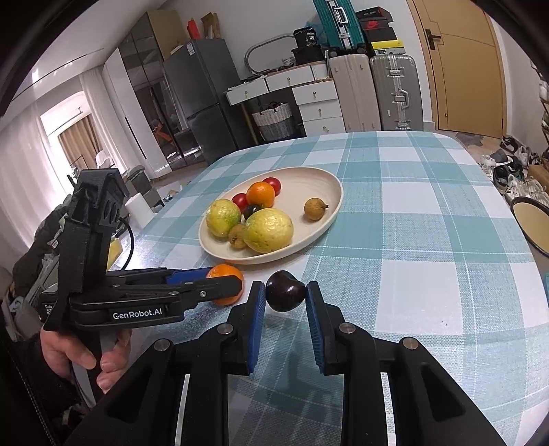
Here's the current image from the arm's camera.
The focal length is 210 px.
dark plum position in the image - column 285, row 291
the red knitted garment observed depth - Not in frame
